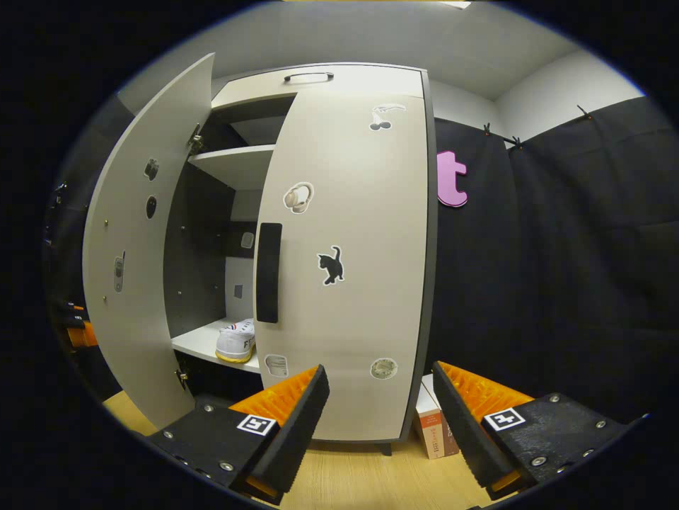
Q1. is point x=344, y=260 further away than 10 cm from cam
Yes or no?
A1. yes

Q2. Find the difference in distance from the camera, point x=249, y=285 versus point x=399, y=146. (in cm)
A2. Roughly 20.5 cm.

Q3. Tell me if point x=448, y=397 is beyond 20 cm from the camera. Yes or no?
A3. no

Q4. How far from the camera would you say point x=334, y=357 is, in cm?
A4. It's roughly 20.2 cm from the lens.

